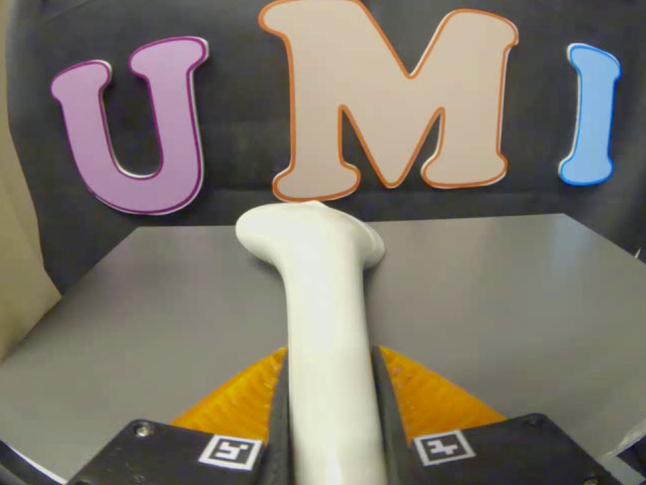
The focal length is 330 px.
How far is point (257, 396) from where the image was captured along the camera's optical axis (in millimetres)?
104

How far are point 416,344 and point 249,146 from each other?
0.37 metres

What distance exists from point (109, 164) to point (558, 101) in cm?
73.2

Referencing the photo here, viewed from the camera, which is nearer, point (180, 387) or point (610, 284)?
point (180, 387)

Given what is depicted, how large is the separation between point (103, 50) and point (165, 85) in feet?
0.46

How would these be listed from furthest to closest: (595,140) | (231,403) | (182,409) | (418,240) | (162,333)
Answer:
1. (595,140)
2. (418,240)
3. (162,333)
4. (182,409)
5. (231,403)

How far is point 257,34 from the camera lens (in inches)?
13.24

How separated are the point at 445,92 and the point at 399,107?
7.3 cm

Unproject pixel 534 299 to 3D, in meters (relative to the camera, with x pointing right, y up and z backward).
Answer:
(0.158, -0.052, -0.208)

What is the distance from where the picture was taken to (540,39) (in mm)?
332

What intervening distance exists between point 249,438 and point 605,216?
752 mm

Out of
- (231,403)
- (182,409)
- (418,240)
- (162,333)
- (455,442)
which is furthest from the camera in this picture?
(418,240)

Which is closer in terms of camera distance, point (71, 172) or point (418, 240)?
point (418, 240)

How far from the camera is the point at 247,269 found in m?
0.27

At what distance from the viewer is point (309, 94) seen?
386 mm

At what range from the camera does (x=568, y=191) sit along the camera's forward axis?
47.4 cm

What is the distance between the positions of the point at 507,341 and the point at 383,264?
0.13 m

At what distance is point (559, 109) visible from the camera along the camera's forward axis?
1.291 ft

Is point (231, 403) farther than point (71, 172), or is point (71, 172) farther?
point (71, 172)

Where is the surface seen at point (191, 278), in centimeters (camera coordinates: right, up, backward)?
(-10.7, -3.5, -25.2)

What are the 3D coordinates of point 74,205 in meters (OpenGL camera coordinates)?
(-0.451, 0.067, -0.467)

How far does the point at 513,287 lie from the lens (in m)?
0.23

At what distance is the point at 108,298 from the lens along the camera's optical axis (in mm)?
218
